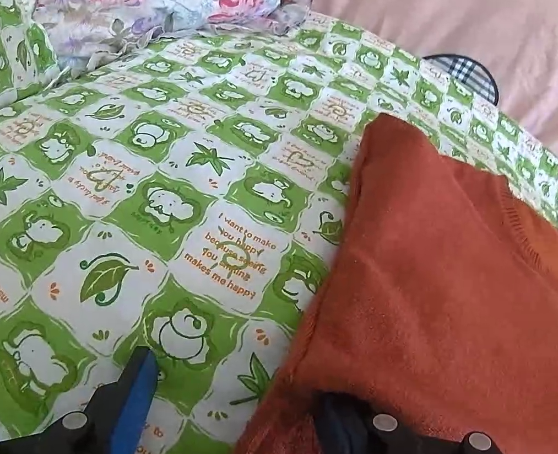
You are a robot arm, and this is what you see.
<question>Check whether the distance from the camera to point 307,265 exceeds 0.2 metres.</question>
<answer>No</answer>
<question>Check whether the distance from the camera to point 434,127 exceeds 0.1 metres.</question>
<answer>Yes</answer>
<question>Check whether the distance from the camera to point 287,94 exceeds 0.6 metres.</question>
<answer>No</answer>
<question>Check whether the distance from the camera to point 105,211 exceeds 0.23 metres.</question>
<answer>No</answer>
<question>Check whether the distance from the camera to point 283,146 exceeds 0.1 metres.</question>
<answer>Yes</answer>
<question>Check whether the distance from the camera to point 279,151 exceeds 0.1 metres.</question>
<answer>Yes</answer>
